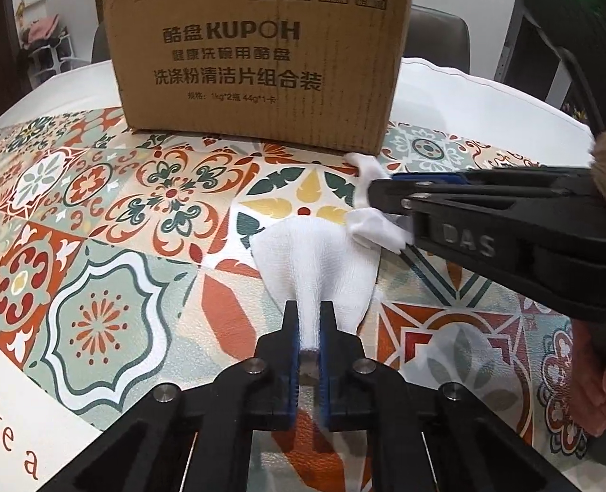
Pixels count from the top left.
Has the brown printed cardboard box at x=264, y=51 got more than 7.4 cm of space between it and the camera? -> Yes.
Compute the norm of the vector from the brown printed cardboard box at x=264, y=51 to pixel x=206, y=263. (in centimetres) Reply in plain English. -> The segment joining the brown printed cardboard box at x=264, y=51 and pixel x=206, y=263 has a length of 13.5 cm.
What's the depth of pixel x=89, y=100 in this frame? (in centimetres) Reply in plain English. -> Pixel x=89, y=100 sits 31.3 cm from the camera.
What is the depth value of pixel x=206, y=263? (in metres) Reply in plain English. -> The camera is separated from pixel x=206, y=263 by 0.147 m.
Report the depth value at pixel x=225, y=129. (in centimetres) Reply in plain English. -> The depth of pixel x=225, y=129 is 21.0 cm.
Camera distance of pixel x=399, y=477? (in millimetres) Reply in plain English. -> Pixel x=399, y=477 lies at roughly 42 mm from the camera.
